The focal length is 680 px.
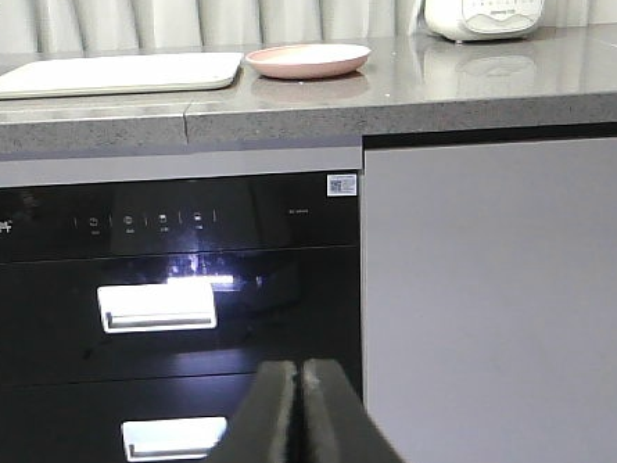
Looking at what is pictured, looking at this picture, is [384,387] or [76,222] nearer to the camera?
[76,222]

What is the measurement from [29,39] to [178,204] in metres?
0.767

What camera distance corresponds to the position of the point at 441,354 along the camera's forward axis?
3.405 ft

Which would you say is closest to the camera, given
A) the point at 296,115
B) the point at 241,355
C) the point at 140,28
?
the point at 296,115

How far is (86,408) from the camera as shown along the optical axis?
1.071m

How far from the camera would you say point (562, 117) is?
884mm

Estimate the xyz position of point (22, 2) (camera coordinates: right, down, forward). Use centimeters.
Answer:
(-59.4, -47.8, 144.4)

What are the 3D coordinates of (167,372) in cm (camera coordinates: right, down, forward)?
(-21.6, 21.6, 104.9)

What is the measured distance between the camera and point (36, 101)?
3.229ft

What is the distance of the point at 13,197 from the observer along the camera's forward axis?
0.930 m

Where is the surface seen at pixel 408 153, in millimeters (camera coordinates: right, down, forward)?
(131, -103, 912)

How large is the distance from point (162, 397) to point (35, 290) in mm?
252

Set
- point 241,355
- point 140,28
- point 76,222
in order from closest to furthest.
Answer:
1. point 76,222
2. point 241,355
3. point 140,28

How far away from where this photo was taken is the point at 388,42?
4.520ft

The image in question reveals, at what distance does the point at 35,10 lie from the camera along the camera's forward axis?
1466mm

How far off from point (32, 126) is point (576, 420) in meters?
0.909

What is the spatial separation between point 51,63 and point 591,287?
98.7cm

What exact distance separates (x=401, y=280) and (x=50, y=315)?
0.512 m

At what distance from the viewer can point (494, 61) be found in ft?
3.674

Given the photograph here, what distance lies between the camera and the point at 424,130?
88.9cm

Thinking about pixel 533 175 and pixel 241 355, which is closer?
pixel 533 175

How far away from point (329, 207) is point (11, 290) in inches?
18.51

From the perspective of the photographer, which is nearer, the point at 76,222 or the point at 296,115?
the point at 296,115
